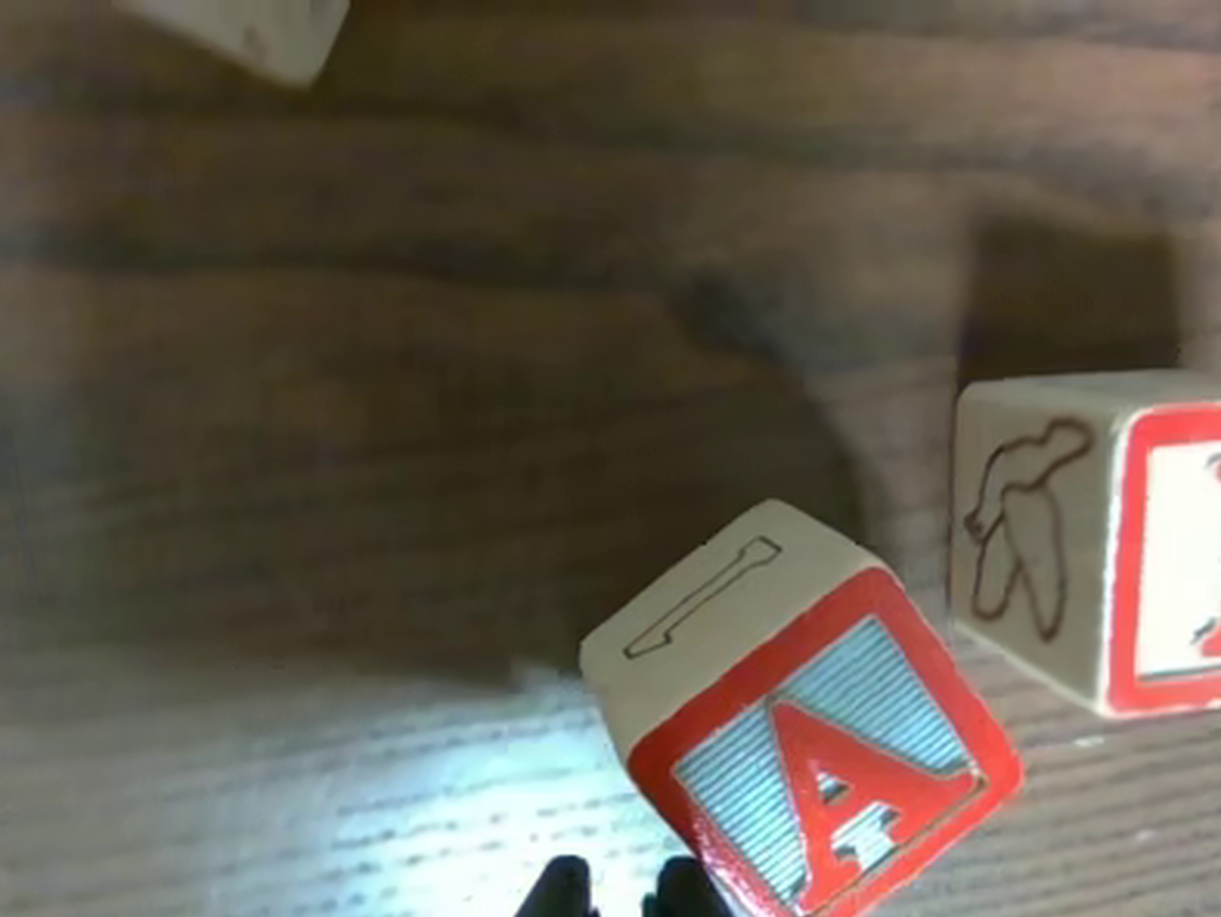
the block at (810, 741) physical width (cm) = 3
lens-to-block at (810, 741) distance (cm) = 9
